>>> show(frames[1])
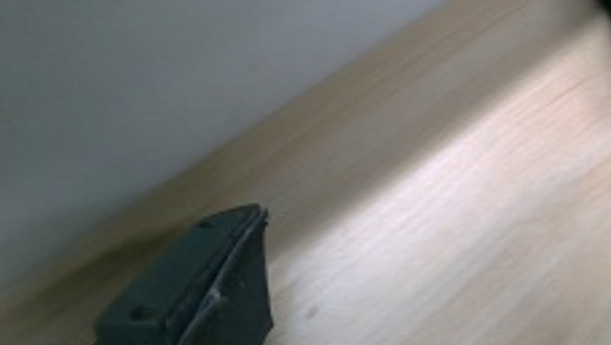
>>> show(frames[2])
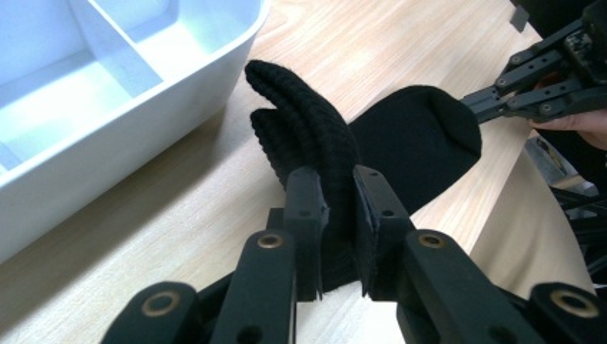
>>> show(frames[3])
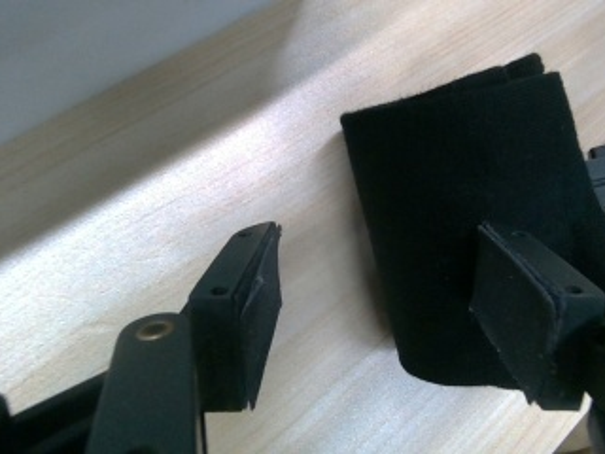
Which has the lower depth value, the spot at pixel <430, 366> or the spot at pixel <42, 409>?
the spot at pixel <42, 409>
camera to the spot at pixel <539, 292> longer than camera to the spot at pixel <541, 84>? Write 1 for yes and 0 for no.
0
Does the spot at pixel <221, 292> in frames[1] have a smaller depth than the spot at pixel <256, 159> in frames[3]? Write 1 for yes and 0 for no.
1
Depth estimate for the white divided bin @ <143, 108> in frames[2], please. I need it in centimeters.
10.4 centimeters
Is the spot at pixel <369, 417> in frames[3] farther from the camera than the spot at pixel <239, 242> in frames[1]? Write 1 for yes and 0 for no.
1
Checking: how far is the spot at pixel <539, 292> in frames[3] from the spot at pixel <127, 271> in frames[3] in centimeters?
10.9 centimeters
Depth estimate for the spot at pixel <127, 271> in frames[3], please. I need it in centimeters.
12.5 centimeters
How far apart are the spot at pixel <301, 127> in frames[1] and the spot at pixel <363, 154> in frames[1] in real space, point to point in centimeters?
1.5 centimeters
